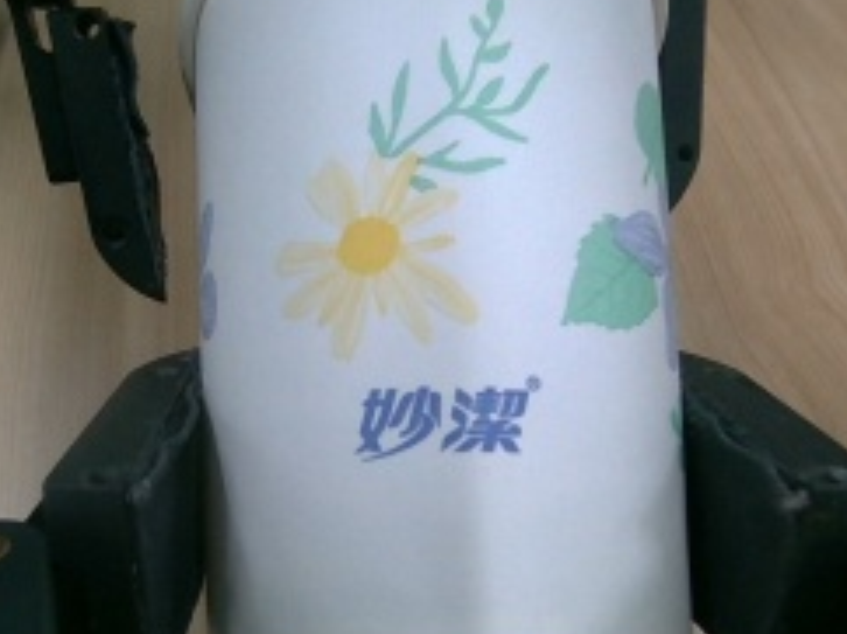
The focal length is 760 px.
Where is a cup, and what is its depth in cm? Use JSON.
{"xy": [446, 530], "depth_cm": 6.9}
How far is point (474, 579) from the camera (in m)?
0.068
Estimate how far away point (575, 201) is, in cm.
7.2
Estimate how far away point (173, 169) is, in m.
0.289
